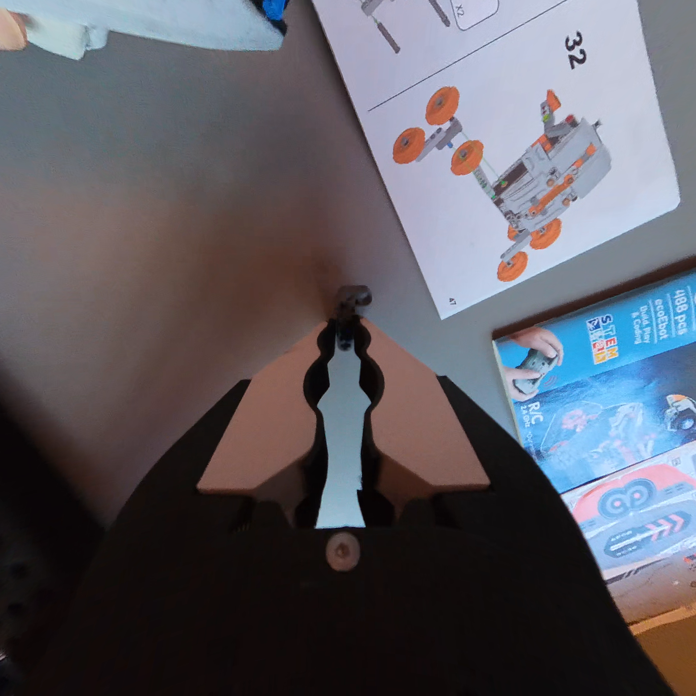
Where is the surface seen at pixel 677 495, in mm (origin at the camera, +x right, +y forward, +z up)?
(196, 174, -88)

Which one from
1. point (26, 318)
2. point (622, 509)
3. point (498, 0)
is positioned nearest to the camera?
point (498, 0)

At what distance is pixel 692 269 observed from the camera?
0.14 metres

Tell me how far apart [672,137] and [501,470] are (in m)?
0.18

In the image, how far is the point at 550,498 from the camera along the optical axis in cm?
6.2

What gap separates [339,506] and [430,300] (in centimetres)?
13.3

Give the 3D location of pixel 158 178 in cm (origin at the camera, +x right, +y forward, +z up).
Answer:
(-9.0, 13.9, 8.1)

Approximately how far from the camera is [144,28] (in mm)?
71

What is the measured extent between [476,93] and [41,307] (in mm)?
236

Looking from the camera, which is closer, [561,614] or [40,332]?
[561,614]

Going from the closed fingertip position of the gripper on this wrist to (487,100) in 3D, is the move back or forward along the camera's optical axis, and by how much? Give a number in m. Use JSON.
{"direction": "back", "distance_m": 0.022}

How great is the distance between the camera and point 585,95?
0.13 m

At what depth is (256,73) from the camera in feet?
0.43

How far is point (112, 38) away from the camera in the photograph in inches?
4.98

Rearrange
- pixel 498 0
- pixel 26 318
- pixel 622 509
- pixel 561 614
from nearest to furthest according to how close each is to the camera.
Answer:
pixel 561 614, pixel 498 0, pixel 26 318, pixel 622 509

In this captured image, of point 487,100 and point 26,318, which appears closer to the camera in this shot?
point 487,100

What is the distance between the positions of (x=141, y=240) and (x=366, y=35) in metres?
0.14

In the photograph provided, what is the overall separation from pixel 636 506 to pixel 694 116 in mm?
207

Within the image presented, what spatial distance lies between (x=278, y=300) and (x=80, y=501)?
171 millimetres

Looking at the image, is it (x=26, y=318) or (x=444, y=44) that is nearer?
(x=444, y=44)

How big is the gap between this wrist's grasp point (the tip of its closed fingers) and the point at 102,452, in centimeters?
16.0

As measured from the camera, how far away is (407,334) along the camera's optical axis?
0.16m

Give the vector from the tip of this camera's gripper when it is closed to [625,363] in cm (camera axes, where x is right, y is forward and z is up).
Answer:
(14.8, 0.1, -2.2)

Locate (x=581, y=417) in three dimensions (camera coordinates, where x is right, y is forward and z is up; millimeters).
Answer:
(131, 163, -39)

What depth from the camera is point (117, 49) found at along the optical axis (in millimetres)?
127

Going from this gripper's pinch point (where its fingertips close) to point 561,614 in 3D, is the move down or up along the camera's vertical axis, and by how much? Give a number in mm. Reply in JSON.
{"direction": "down", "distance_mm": 53}

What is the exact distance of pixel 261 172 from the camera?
139 millimetres
